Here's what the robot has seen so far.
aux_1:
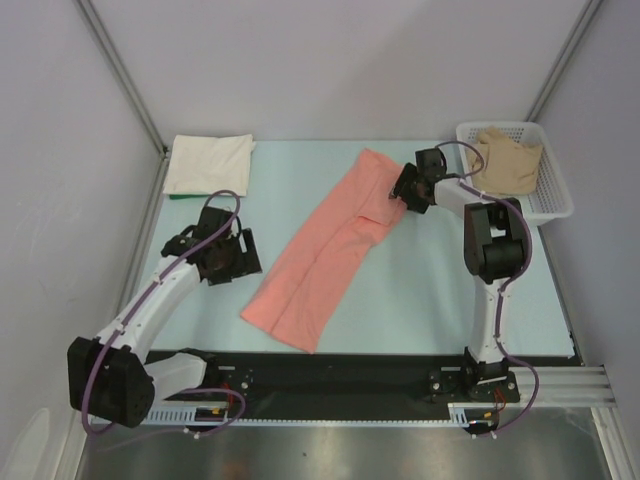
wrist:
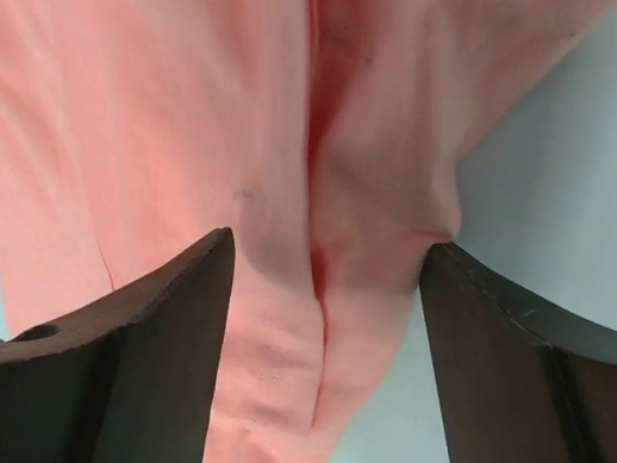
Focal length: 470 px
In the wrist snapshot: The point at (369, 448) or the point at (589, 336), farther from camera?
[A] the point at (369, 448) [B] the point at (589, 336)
A
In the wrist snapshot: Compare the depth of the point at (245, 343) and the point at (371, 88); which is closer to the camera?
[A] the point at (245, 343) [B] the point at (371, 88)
B
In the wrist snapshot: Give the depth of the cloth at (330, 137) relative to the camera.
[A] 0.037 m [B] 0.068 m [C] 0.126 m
C
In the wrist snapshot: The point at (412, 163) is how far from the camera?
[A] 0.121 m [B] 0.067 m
A
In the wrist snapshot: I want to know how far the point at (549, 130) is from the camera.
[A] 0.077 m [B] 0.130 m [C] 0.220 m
B
